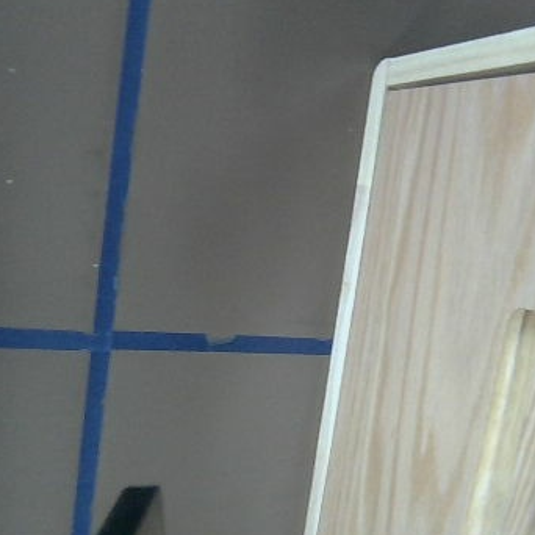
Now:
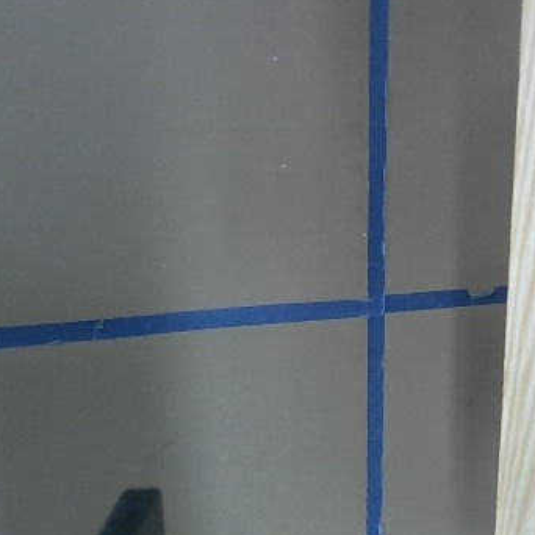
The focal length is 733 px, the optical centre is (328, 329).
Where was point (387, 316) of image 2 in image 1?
[113, 353]
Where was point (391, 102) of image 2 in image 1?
[139, 135]
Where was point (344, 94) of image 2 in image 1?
[87, 118]
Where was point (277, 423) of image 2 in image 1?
out of view
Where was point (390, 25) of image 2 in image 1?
[144, 58]
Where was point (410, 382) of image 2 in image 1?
[133, 424]
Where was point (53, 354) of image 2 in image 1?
out of view
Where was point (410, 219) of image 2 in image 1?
[148, 256]
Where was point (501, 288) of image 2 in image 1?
[241, 339]
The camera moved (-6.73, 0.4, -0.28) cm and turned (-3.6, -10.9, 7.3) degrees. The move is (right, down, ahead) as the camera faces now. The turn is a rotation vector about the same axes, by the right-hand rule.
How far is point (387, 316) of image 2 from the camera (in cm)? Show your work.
In image 1: (113, 353)
Lens distortion: small
Corrected for the turn = (113, 353) rotated by (3.6, 10.9, -7.3) degrees = (260, 324)
Parallax in x = 260 - 387 = -127 px
Pixels from centre = 260 - 328 = -68 px
Depth = (focal length * move right - pixels from centre * move ahead) / parallax = (733 * (-6.73) - (-68) * (-0.28)) / (-127) = (-4933.09 - 19.04) / (-127) = -4952.13 / (-127) = 39.0 cm
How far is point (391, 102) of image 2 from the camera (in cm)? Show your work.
In image 1: (139, 135)
Lens distortion: small
Corrected for the turn = (139, 135) rotated by (3.6, 10.9, -7.3) degrees = (255, 109)
Parallax in x = 255 - 391 = -136 px
Pixels from centre = 255 - 328 = -73 px
Depth = (focal length * move right - pixels from centre * move ahead) / parallax = (733 * (-6.73) - (-73) * (-0.28)) / (-136) = (-4933.09 - 20.44) / (-136) = -4953.53 / (-136) = 36.4 cm
